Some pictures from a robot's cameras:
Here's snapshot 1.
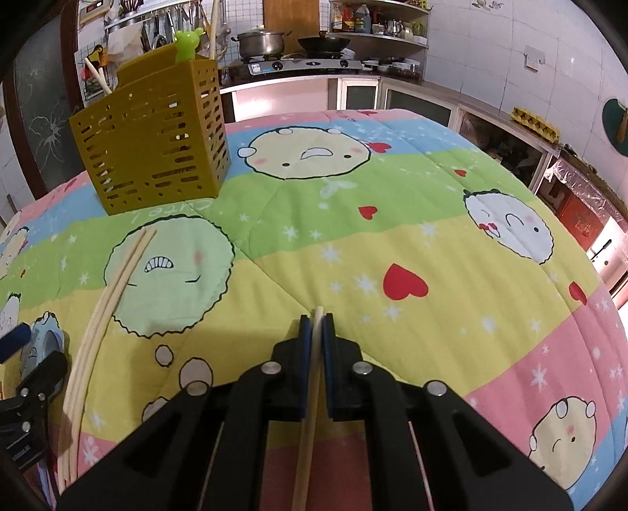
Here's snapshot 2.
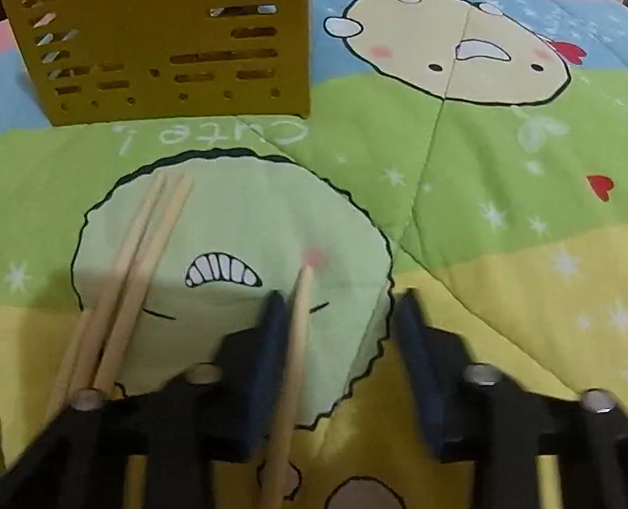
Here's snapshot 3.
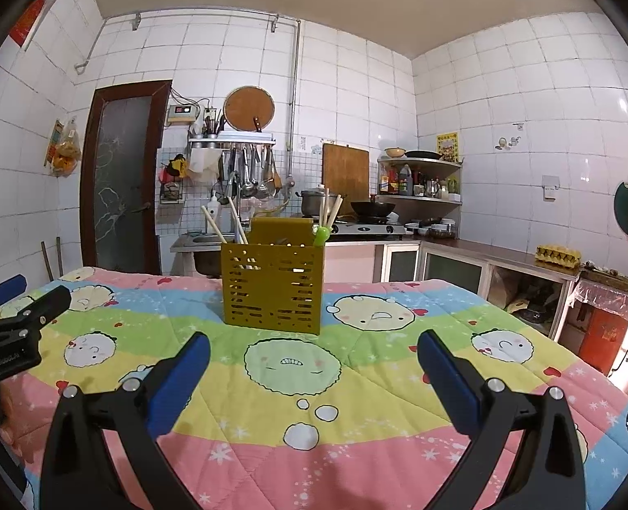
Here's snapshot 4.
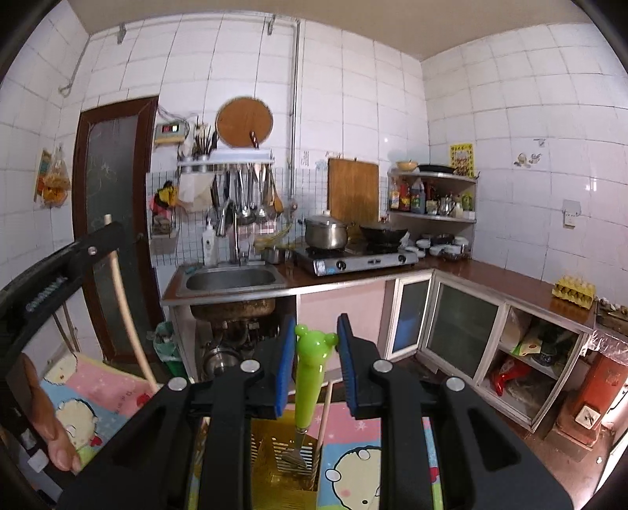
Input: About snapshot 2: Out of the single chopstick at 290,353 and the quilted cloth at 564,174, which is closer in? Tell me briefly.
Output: Should be the single chopstick.
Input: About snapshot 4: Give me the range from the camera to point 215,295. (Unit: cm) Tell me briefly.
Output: 94.8 cm.
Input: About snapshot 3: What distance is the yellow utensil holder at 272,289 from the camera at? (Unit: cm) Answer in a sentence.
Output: I'd estimate 35.9 cm.
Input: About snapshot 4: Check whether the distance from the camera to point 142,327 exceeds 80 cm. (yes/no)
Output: Yes
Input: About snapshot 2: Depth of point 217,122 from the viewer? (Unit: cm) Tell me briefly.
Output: Close to 17.7 cm.
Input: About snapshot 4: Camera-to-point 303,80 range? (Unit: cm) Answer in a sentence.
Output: I'd say 139.3 cm.
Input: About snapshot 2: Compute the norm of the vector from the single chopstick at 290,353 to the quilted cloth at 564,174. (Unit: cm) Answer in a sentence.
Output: It's about 13.4 cm.
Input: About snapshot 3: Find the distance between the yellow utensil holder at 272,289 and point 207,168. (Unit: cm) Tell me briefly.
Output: Around 133.7 cm.
